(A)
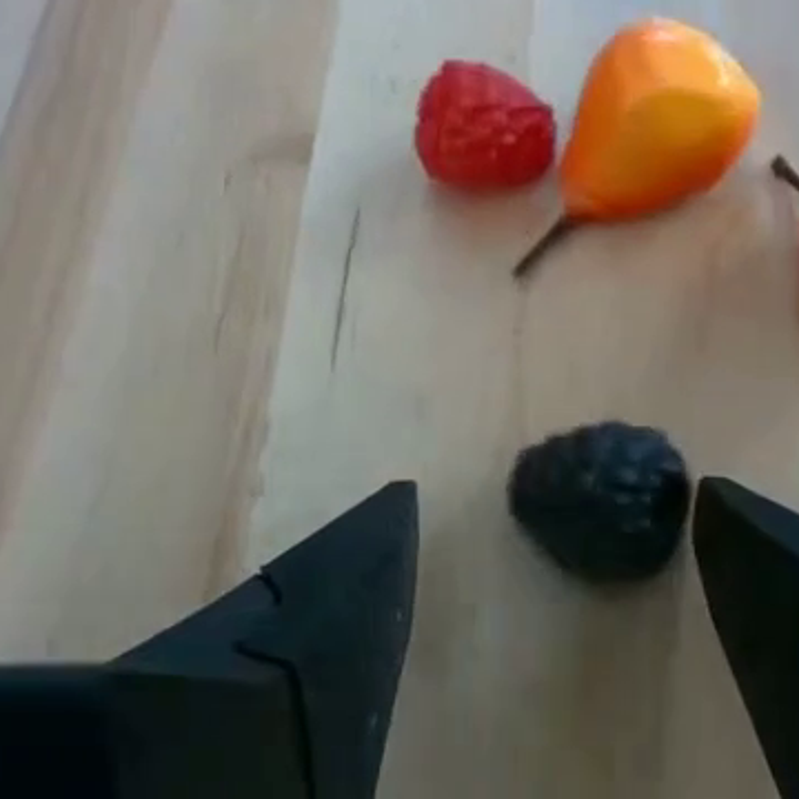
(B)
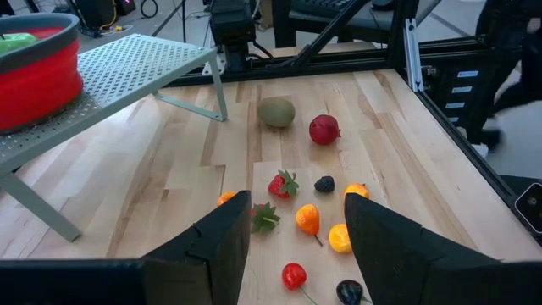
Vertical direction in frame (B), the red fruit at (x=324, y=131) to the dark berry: down.
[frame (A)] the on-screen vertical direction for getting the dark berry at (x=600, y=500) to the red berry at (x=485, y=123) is up
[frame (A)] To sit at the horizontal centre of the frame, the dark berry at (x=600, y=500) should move left.
